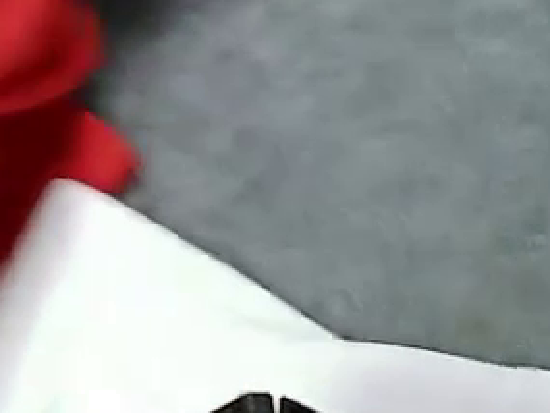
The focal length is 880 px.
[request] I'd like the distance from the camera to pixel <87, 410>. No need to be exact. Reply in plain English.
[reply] Measured from the camera, pixel <87, 410> is 0.21 meters away.
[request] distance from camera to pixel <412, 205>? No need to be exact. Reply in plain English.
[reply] Along the camera's viewing axis, pixel <412, 205> is 0.25 meters out.
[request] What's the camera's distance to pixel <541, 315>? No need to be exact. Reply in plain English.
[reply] The range from the camera to pixel <541, 315> is 0.25 meters.
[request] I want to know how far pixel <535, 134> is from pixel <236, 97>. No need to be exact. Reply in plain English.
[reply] The real-world distance between pixel <535, 134> and pixel <236, 97> is approximately 0.09 meters.
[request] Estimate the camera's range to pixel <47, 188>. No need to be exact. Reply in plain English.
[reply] From the viewpoint of this photo, pixel <47, 188> is 0.22 meters away.
